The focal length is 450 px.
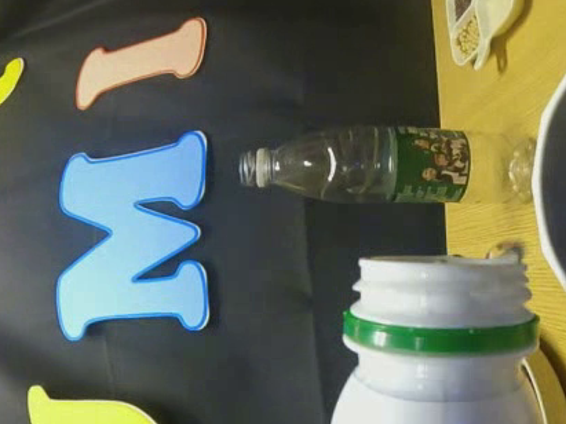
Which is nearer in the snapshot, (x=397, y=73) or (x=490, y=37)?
(x=490, y=37)

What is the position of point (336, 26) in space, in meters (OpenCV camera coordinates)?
(0.058, -0.376, 0.731)

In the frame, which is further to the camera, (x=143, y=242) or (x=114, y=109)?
(x=114, y=109)

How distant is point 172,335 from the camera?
2.094ft

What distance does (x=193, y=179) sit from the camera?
0.695 metres

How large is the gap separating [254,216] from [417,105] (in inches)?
12.12

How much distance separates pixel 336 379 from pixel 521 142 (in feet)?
1.439

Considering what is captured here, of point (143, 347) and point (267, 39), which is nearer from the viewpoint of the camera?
point (143, 347)

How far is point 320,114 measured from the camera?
0.687 meters

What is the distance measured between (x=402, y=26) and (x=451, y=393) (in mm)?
774

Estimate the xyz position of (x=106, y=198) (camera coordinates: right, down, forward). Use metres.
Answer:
(-0.295, -0.045, 0.718)

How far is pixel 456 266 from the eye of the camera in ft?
0.262

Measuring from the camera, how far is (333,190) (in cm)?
30.6

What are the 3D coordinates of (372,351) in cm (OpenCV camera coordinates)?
(1.7, 3.1, 8.2)

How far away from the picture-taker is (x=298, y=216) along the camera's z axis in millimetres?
649

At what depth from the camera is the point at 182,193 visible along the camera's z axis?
0.692 metres

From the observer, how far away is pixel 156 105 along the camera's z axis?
74.7cm

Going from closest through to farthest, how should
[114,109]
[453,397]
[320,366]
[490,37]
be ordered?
[453,397] → [490,37] → [320,366] → [114,109]

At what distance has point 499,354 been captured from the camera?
0.073 meters

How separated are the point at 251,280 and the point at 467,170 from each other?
40.5 cm

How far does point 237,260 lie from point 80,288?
0.280 m

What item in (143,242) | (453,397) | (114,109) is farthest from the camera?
(114,109)

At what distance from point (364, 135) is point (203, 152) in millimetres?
438
